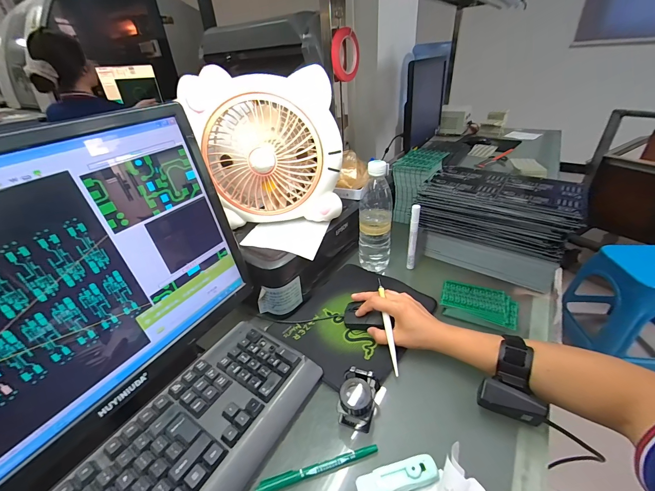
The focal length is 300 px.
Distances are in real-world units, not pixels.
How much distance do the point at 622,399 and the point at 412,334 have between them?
22.2cm

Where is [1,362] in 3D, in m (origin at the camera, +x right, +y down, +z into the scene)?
(-0.291, 0.105, 0.263)

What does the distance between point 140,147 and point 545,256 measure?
2.046ft

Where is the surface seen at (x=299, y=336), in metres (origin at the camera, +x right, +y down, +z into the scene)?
(-0.048, 0.153, 0.494)

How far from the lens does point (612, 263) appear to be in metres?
1.002

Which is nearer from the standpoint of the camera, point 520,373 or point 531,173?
point 520,373

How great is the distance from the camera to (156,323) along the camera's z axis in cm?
37.3

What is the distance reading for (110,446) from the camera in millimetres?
329

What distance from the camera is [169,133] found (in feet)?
1.180

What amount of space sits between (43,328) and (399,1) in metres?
1.901

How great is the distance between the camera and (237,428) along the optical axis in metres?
0.349

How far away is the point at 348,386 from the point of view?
35.8cm

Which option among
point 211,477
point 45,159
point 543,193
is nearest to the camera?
point 45,159

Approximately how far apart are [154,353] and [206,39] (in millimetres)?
2428

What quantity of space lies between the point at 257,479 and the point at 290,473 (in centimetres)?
3.9

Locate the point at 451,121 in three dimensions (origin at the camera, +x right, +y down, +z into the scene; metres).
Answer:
(0.607, -0.605, 1.446)

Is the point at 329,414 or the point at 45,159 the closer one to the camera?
the point at 45,159

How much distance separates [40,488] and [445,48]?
2.079m

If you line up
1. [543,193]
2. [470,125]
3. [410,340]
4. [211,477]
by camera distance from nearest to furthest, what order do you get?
[211,477] < [410,340] < [543,193] < [470,125]

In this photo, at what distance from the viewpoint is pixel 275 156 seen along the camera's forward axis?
1.575ft

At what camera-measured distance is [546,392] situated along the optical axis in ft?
1.167

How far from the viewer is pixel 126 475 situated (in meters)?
0.307

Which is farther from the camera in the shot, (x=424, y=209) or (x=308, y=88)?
(x=424, y=209)
